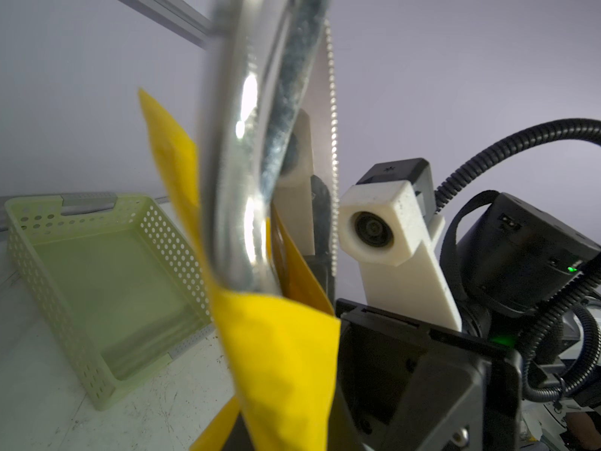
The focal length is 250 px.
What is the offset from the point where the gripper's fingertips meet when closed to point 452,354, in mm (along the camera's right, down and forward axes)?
(71, 5, 21)

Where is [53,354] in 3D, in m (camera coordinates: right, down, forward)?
(-0.319, 0.155, 0.321)

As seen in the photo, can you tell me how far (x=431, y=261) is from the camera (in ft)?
0.400

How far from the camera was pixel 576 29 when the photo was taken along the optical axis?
0.515m

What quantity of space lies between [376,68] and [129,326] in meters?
0.732

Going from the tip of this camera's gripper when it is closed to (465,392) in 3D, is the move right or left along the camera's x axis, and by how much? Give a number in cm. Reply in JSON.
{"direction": "right", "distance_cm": 6.7}

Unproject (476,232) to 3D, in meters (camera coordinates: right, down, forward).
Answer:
(0.123, 0.004, 0.180)

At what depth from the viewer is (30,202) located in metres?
0.349

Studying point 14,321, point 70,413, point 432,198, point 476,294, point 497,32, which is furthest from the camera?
point 497,32

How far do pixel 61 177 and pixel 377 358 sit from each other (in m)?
0.542

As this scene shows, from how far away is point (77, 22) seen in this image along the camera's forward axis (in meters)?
0.303

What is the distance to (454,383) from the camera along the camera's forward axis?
4.09 inches

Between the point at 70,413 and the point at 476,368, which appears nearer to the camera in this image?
the point at 476,368

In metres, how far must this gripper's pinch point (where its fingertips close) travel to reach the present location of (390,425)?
0.044

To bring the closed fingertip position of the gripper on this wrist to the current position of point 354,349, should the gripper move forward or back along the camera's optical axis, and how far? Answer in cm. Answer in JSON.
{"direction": "forward", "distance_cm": 5.1}

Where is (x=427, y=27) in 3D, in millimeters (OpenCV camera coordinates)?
(292, -428, 584)

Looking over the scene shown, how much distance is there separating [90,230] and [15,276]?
0.396ft

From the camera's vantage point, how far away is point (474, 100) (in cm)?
59.4

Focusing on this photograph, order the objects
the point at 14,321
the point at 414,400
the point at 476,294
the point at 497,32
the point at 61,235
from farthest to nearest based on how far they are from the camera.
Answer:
the point at 497,32
the point at 61,235
the point at 14,321
the point at 476,294
the point at 414,400

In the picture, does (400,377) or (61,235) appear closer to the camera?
(400,377)

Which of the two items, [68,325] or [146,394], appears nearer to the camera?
[68,325]

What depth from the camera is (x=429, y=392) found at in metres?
0.105

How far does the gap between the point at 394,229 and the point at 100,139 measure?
0.520 metres

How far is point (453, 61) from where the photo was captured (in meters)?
0.587

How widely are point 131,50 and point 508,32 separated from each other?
73.6 centimetres

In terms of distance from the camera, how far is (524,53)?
547 millimetres

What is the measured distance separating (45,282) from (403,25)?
81.5cm
